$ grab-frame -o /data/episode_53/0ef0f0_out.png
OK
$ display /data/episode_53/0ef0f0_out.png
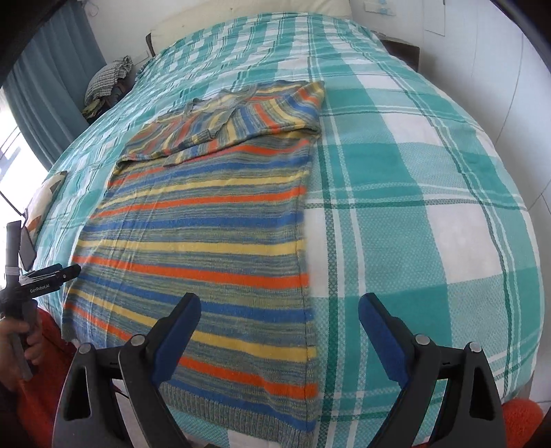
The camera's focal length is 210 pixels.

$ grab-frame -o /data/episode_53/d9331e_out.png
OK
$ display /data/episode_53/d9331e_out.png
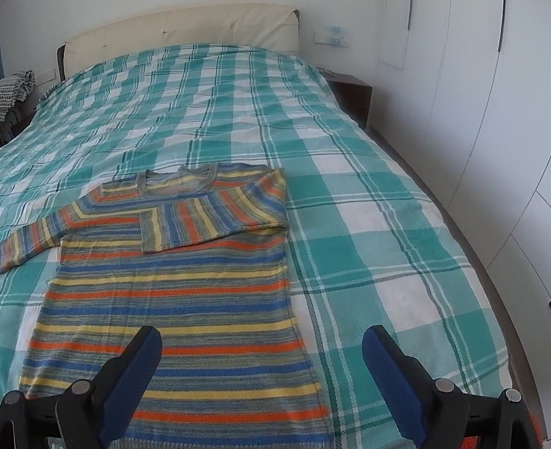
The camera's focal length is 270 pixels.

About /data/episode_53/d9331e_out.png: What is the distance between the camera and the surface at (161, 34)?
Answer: around 1.330m
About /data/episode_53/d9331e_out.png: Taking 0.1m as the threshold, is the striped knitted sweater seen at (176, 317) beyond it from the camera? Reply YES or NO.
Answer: YES
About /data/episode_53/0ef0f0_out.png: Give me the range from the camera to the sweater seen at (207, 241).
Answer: around 0.194m
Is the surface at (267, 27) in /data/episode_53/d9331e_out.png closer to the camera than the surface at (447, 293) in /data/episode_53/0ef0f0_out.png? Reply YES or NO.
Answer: NO
